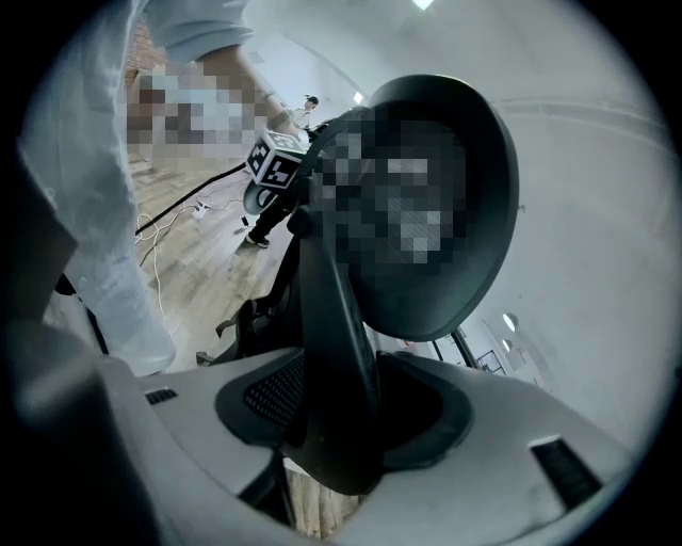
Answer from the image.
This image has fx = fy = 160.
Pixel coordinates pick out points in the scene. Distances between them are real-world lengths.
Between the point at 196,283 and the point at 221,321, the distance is 30.5 centimeters.
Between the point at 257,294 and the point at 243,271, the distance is 23.1 centimeters.
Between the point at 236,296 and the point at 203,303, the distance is 23.8 centimeters.
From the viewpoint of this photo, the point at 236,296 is 101.8 centimeters away.
